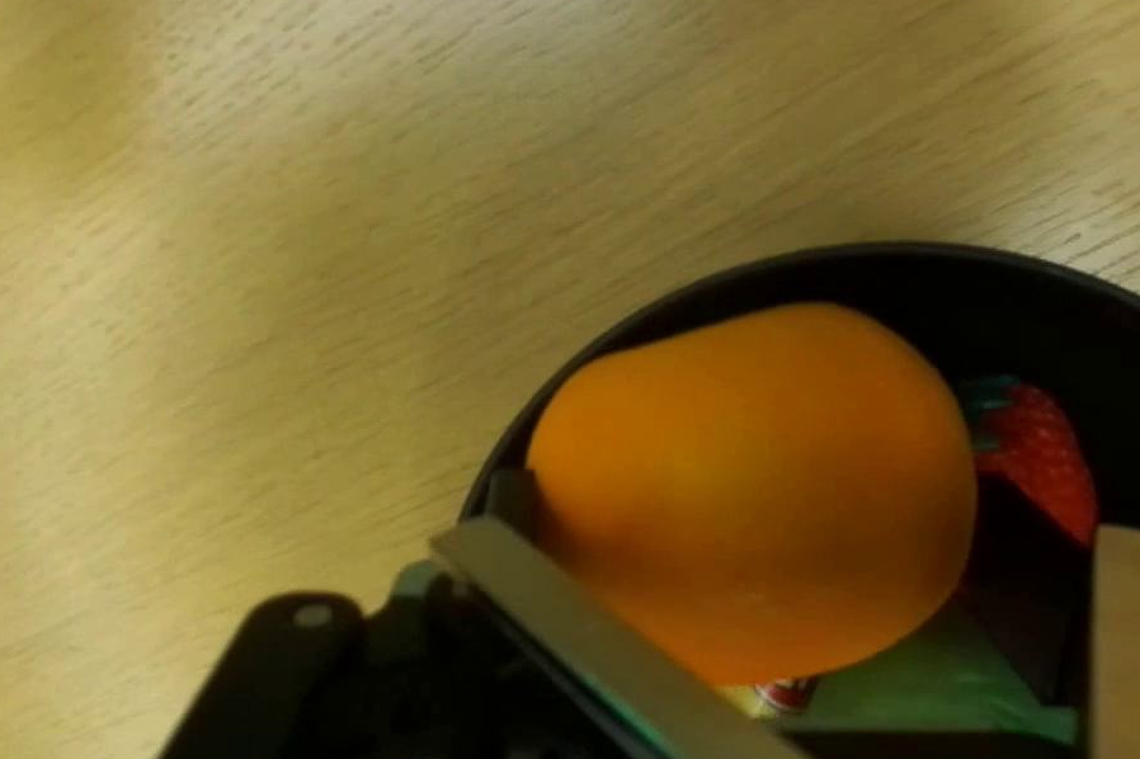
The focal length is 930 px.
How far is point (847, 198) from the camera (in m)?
0.219
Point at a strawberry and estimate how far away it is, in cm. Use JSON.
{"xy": [1035, 462], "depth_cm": 18.7}
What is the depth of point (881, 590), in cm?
14.1
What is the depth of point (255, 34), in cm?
24.0
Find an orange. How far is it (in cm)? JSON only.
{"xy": [763, 480], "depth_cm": 13.8}
